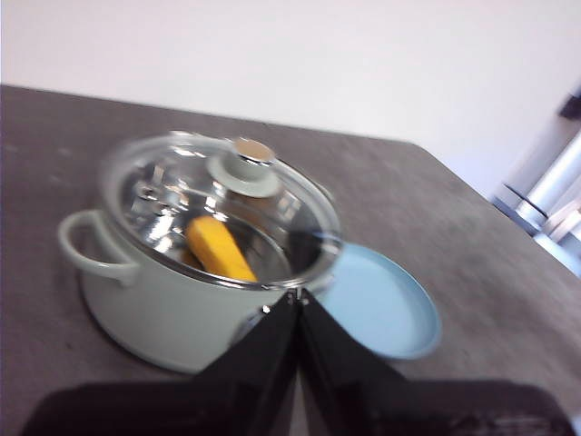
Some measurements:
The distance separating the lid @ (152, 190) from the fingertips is 0.32 metres.
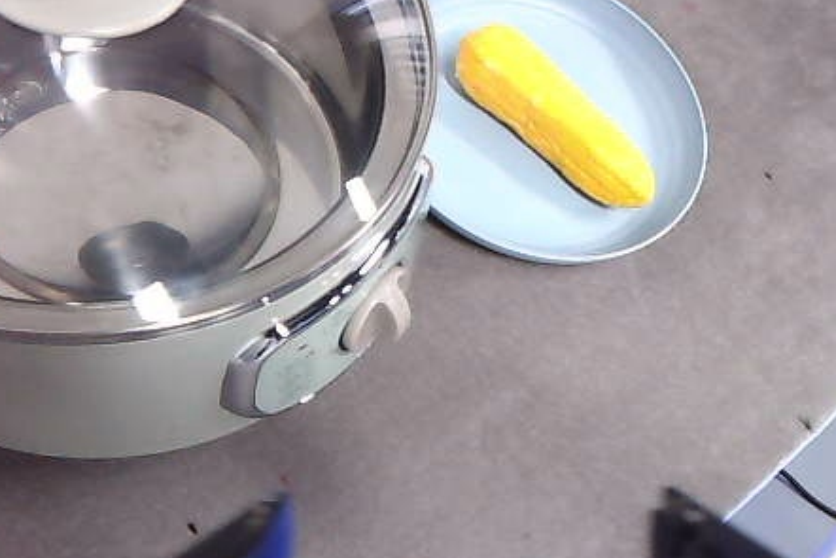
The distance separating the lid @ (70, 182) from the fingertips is 0.31 metres.
